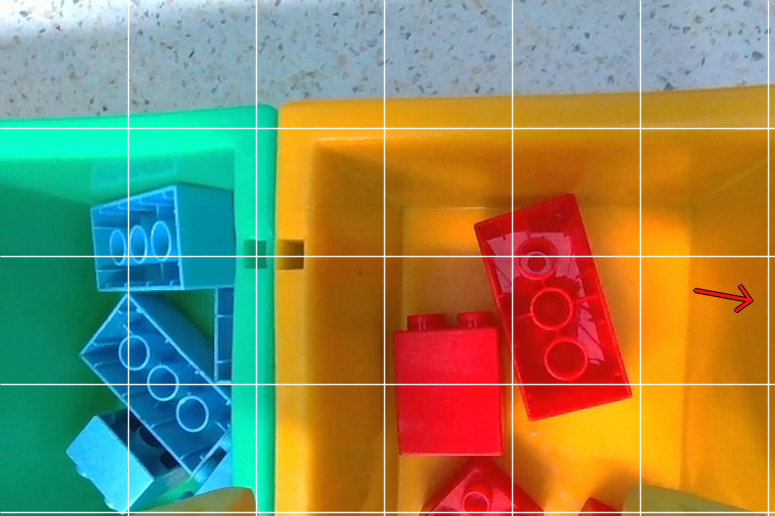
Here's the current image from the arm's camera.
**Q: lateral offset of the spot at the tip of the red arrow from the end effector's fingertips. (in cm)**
Right by 7.6 centimetres

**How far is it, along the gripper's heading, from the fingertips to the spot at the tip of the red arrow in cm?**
4.8 centimetres

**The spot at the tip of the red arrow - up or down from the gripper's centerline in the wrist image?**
Up

